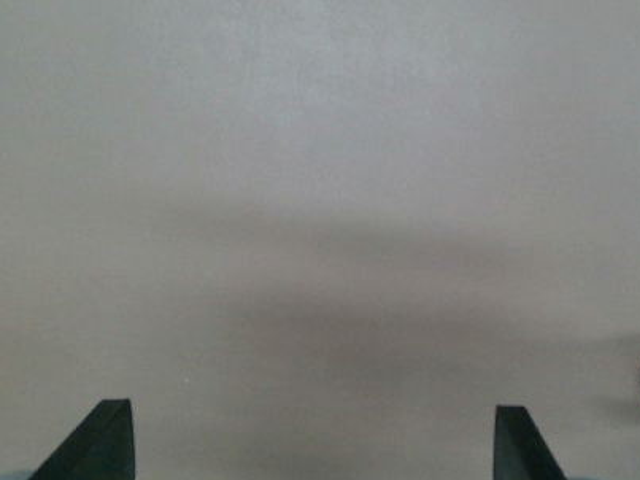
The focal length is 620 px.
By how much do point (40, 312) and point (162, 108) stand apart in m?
0.219

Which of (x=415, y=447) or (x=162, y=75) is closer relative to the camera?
(x=162, y=75)

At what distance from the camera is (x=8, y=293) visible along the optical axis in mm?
579

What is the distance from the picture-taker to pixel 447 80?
1.734 feet

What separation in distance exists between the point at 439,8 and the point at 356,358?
12.80 inches

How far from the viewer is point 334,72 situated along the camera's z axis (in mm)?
530

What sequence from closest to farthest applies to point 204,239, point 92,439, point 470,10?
point 92,439 < point 470,10 < point 204,239

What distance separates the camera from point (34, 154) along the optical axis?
1.816ft

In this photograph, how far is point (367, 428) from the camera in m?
0.596

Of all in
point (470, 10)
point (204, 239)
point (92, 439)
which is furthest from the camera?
point (204, 239)

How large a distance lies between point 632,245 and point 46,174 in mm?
536

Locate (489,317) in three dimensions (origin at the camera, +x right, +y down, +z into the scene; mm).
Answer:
(159, 71, 571)

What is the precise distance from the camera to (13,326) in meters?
0.586

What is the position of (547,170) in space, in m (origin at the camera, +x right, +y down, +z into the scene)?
(0.206, -0.063, 0.542)

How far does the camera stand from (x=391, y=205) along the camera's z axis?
552 mm

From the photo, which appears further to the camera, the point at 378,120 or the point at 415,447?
the point at 415,447

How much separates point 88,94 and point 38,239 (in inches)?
5.44

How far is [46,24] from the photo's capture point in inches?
20.88

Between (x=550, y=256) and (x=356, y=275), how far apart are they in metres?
0.180

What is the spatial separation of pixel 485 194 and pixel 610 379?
21.9cm

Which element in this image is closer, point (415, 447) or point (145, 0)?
point (145, 0)

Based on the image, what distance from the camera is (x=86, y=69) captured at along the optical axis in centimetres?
53.7

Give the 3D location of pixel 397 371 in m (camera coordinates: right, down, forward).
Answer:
(0.074, 0.122, 0.584)
